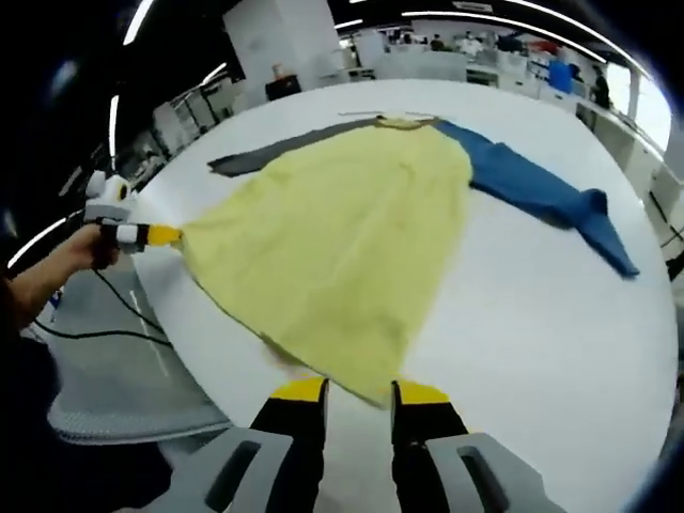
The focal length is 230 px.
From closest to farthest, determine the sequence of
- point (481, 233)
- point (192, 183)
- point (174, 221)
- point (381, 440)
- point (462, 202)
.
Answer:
point (381, 440)
point (481, 233)
point (462, 202)
point (174, 221)
point (192, 183)

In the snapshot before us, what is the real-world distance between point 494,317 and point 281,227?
0.726 feet

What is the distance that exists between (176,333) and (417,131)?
44.8 centimetres

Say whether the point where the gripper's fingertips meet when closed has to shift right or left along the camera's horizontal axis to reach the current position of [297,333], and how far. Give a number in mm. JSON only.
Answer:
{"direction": "left", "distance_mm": 54}

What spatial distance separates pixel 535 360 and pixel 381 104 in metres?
0.62

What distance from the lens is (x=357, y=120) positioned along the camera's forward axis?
40.8cm

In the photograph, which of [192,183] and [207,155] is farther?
[207,155]

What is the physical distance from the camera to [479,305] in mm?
144

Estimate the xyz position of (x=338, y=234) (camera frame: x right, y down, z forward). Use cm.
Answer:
(-1.6, -3.8, 21.0)

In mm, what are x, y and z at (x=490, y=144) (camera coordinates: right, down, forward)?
(210, -204, 264)

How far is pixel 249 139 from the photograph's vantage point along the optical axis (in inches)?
21.56

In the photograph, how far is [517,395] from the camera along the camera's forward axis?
0.334 feet

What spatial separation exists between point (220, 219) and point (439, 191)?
294 millimetres

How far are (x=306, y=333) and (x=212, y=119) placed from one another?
588.1 centimetres

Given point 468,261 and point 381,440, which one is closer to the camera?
point 381,440

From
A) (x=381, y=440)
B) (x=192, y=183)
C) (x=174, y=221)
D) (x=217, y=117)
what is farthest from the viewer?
(x=217, y=117)

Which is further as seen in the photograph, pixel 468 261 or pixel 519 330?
pixel 468 261

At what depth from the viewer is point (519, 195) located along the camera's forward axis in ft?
0.63

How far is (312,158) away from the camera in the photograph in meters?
0.32

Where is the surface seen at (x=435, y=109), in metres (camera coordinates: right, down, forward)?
(0.183, -0.377, 0.390)

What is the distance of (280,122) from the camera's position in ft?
1.88

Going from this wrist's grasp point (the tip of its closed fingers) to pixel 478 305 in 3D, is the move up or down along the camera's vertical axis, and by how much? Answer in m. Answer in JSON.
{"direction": "up", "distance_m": 0.034}

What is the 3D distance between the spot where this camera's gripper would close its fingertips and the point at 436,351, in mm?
42

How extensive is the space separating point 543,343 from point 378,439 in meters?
0.13

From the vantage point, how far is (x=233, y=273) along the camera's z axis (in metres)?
0.21

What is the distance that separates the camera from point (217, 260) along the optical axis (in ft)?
0.77

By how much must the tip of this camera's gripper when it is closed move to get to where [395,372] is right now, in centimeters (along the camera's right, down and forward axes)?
(1.5, 0.6, 0.5)
